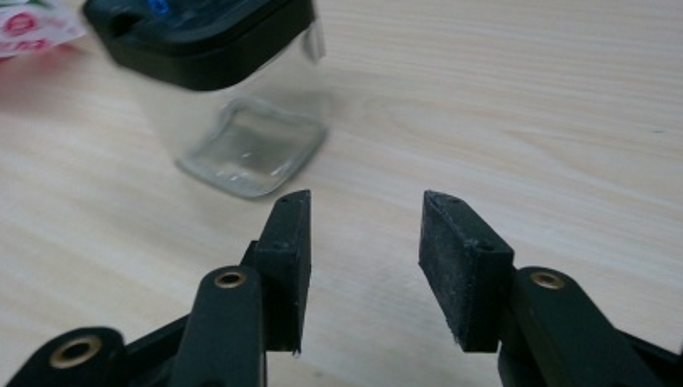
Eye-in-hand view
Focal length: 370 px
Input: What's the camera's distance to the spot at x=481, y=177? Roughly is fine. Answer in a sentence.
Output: The photo places the spot at x=481, y=177 at a depth of 184 mm.
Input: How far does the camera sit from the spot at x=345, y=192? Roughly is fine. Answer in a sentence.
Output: The depth at the spot at x=345, y=192 is 184 mm.
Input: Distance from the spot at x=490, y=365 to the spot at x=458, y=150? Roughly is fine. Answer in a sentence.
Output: From the spot at x=458, y=150 to the spot at x=490, y=365 it is 108 mm.
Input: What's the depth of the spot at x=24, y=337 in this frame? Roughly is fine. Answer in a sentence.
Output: Looking through the camera, the spot at x=24, y=337 is about 147 mm away.
